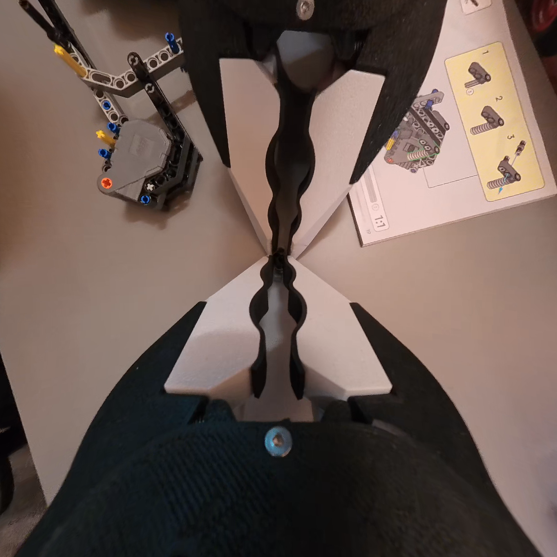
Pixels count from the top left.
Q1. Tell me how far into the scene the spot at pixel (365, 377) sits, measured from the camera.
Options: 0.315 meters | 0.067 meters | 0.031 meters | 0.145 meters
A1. 0.067 meters

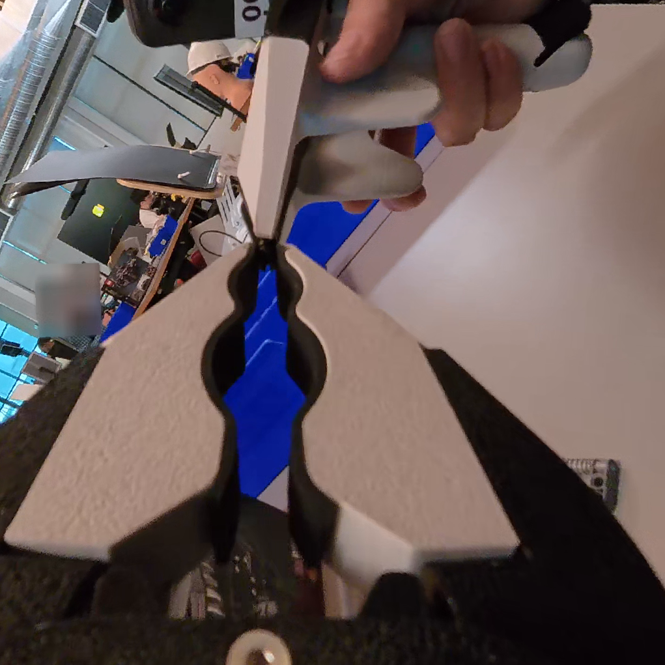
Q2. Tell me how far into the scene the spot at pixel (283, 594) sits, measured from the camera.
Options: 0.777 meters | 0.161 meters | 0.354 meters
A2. 0.354 meters

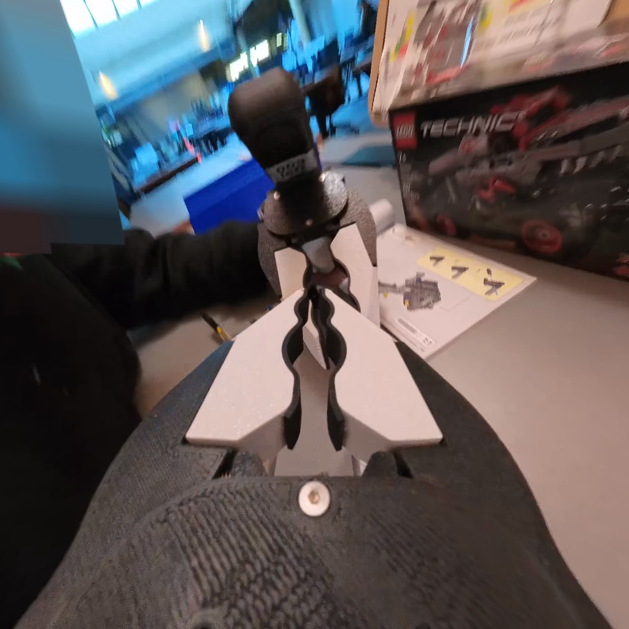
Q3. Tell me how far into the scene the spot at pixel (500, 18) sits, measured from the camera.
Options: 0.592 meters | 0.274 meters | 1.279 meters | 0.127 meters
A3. 0.274 meters

